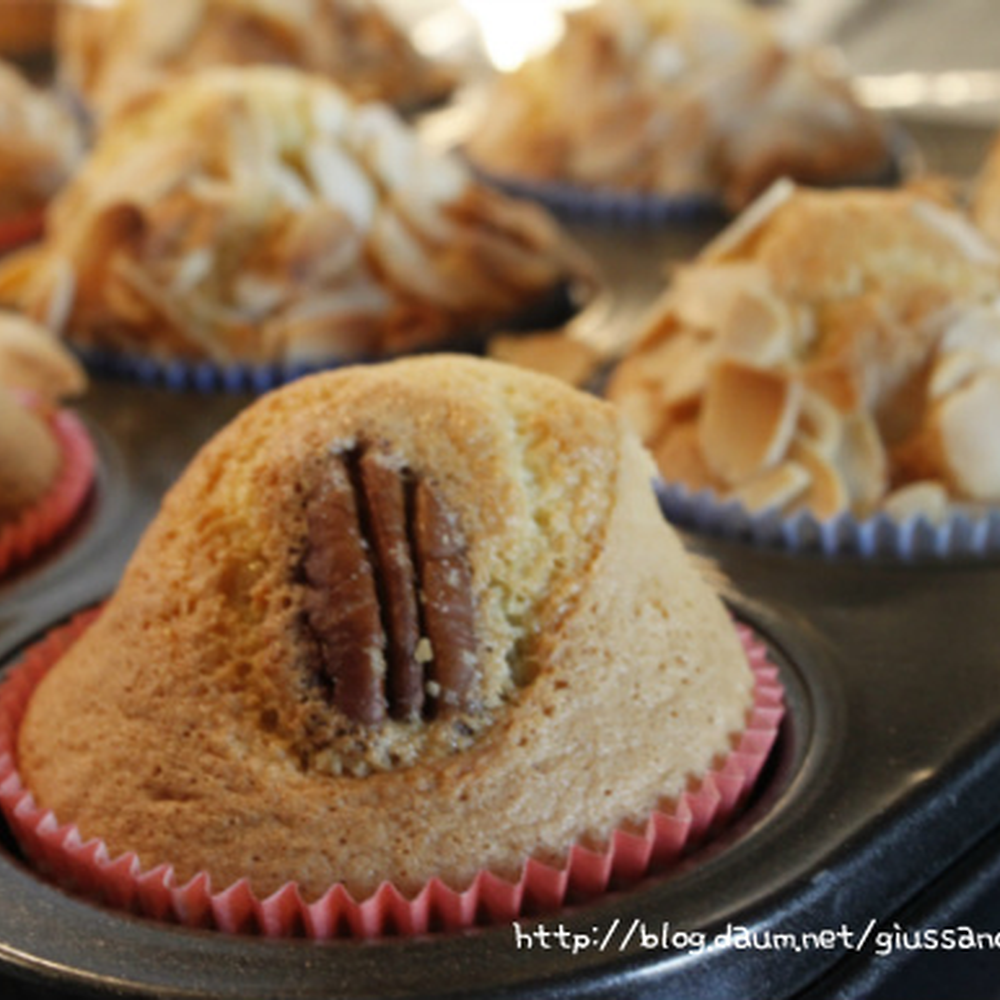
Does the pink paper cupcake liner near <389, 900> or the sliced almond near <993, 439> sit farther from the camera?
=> sliced almond
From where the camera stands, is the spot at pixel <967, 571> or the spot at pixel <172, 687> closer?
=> spot at pixel <172, 687>
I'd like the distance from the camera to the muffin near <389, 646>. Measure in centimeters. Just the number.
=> 22.9
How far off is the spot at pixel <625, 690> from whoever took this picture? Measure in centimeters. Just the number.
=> 23.6
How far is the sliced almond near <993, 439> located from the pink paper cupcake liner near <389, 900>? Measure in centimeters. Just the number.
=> 11.6
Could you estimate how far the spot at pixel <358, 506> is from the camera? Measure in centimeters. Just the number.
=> 23.3
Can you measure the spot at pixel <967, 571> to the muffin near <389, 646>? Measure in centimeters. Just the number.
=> 8.7
